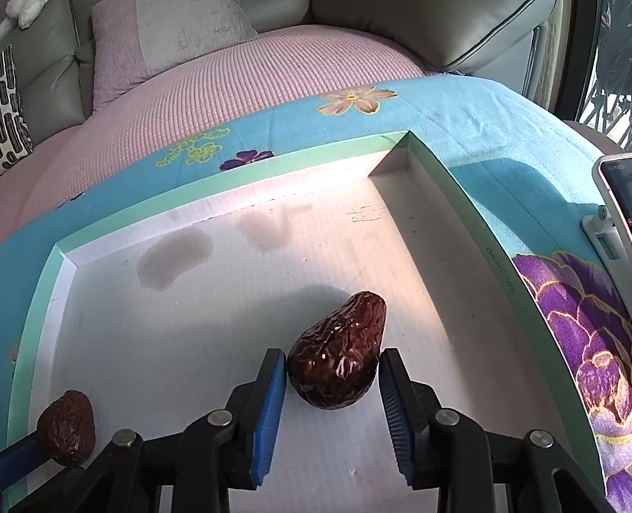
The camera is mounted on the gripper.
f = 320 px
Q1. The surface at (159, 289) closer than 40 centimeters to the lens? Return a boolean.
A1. True

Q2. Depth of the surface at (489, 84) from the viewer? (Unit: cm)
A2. 31.0 centimeters.

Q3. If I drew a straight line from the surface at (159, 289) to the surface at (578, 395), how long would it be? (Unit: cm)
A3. 22.9 centimeters.

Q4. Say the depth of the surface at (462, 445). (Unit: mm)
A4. 62 millimeters.

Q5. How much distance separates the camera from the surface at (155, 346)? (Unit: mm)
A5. 164 millimeters.

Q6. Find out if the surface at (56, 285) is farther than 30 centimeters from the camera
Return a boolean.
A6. False

